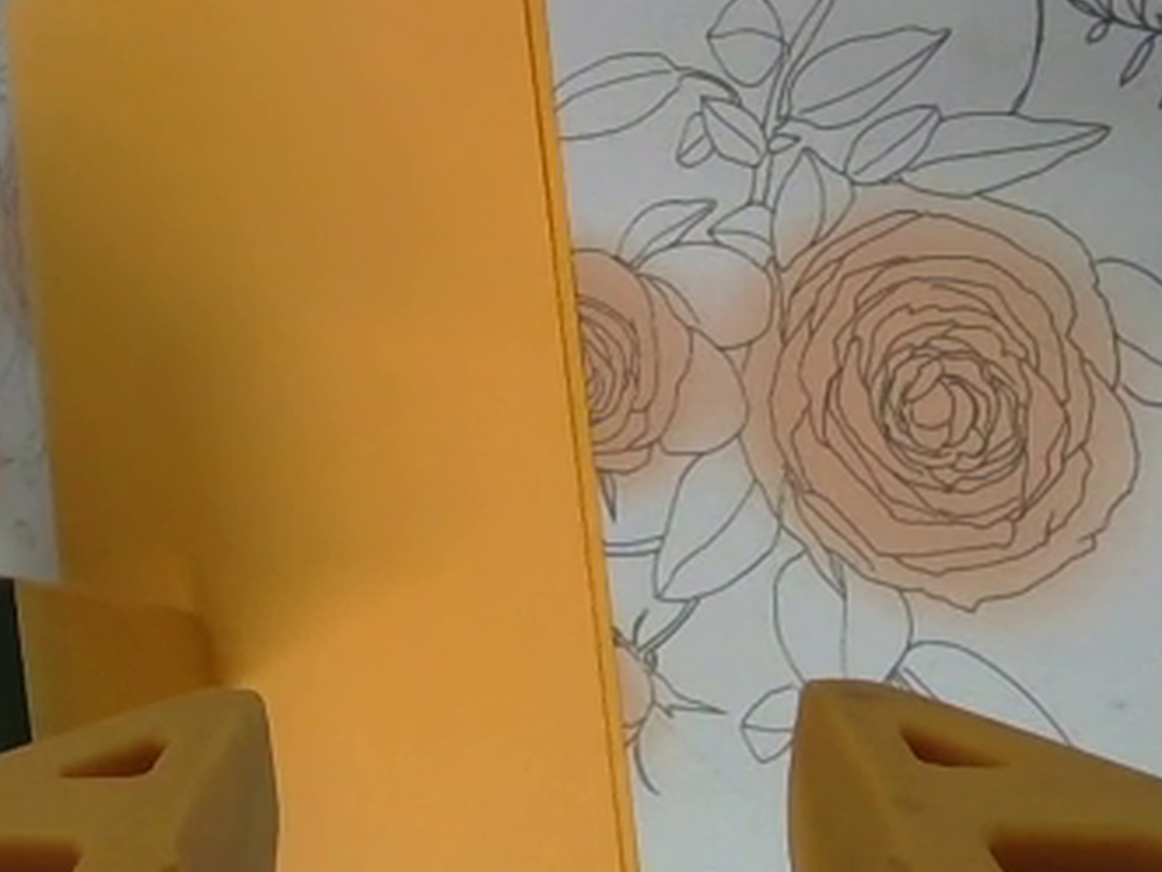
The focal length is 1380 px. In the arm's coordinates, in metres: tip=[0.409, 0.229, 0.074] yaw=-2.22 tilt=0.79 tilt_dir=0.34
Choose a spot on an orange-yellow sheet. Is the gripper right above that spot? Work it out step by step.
Orange-yellow sheet: at (299, 239)
Going straight down, the gripper lands at: (904, 567)
Error right in the image ≈ -0.087 m
Error up in the image ≈ 0.031 m
Image right, in the arm's axes = (cos(yaw), sin(yaw)) = (cos(-2.22), sin(-2.22)) = (-0.605, -0.797)
Image up, in the arm's axes = (-sin(yaw), cos(yaw)) = (0.797, -0.605)
Move = error right × image right + error up × image up = -0.087 × (-0.605, -0.797) + 0.031 × (0.797, -0.605) = (0.077, 0.051) m
New position = tip + move = (0.409, 0.229) + (0.077, 0.051) = (0.486, 0.280) m
Length of the move = √(0.077² + 0.051²) = 0.092 m
Lined up (within 0.02 m)? 0.092 ≥ 0.02, so no
